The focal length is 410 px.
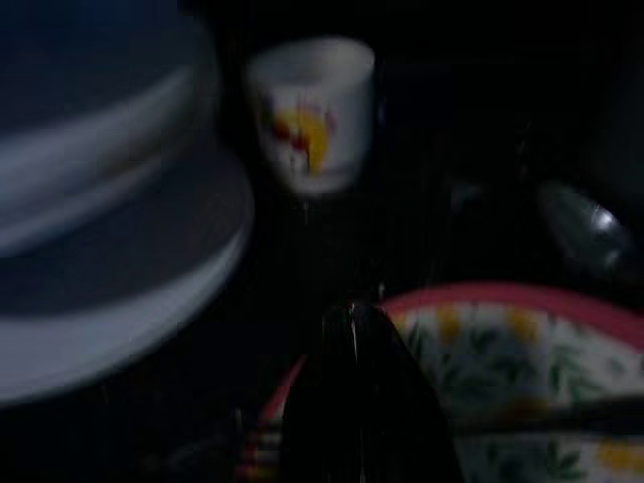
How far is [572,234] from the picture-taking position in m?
0.232

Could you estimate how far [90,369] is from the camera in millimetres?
188

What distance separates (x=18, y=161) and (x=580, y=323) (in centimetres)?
21.6

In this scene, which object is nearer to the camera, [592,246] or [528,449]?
[528,449]

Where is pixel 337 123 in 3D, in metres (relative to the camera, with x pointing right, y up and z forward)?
(0.009, 0.076, 0.262)

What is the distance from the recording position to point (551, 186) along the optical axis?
0.855 feet

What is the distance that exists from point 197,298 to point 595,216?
0.228m

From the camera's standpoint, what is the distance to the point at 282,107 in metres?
0.256

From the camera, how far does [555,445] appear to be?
0.482ft

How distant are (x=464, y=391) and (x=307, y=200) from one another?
6.17 inches

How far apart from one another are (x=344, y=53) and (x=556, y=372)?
0.222 m

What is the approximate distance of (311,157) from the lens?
27.3 centimetres

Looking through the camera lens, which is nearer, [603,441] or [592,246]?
[603,441]

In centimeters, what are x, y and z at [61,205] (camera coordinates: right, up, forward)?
(-9.2, 1.3, 14.3)

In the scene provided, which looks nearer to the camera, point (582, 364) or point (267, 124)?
point (582, 364)

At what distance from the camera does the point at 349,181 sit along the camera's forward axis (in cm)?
28.2

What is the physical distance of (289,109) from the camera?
0.256 metres

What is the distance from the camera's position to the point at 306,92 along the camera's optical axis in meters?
0.252

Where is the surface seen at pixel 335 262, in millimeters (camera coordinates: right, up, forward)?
(7, -12, 236)

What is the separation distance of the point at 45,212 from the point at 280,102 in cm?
15.3

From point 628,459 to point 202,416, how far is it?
0.164 m
